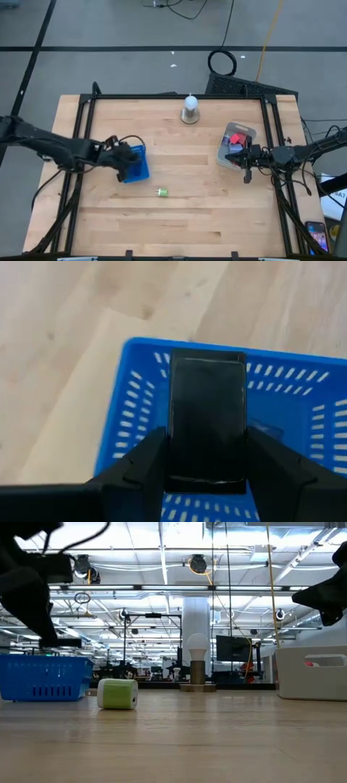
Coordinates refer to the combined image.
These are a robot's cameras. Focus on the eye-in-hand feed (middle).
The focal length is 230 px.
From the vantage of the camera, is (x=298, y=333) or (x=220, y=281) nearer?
(x=298, y=333)

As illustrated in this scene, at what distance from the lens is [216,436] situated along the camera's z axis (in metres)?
0.095

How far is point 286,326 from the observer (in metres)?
0.210

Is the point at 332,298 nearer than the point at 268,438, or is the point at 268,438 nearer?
the point at 268,438

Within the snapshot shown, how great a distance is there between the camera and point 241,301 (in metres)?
0.223

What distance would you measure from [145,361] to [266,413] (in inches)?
4.25

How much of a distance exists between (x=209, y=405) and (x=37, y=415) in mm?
190

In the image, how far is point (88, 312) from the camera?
24.4cm

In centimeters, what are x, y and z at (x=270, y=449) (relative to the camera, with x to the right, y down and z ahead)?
(3.4, 2.0, 7.9)

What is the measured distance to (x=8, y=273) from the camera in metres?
0.272

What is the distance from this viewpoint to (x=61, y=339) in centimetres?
24.0

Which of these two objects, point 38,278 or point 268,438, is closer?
point 268,438

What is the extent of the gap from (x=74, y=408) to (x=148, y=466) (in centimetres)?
17.2

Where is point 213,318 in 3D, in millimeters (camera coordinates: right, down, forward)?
(38, -69, 223)

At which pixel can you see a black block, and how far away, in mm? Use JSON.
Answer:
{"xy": [207, 417], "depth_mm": 97}

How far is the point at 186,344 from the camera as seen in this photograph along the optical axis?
160 mm

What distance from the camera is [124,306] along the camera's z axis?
0.787 ft

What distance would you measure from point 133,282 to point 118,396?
14.8cm
